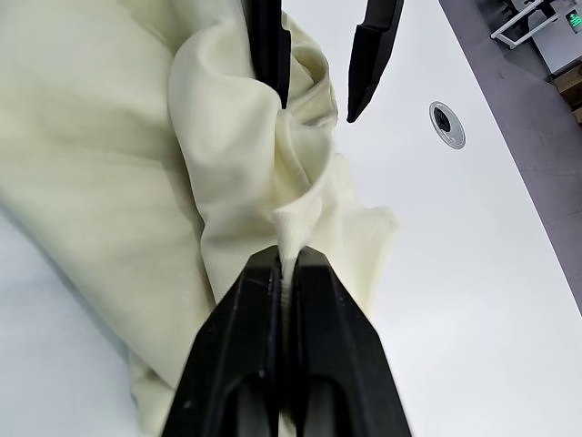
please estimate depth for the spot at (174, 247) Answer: The depth of the spot at (174, 247) is 12.6 cm.
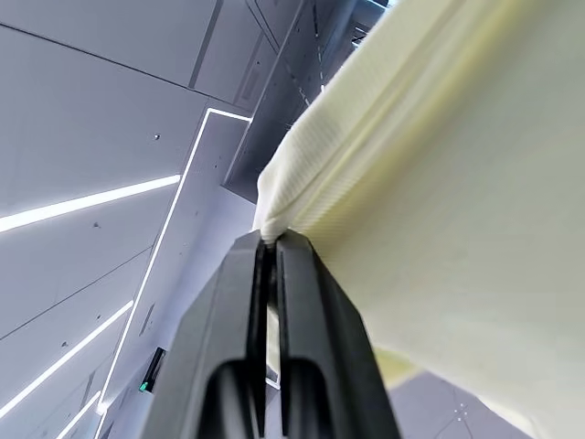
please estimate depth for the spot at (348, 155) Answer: The depth of the spot at (348, 155) is 8.1 cm.
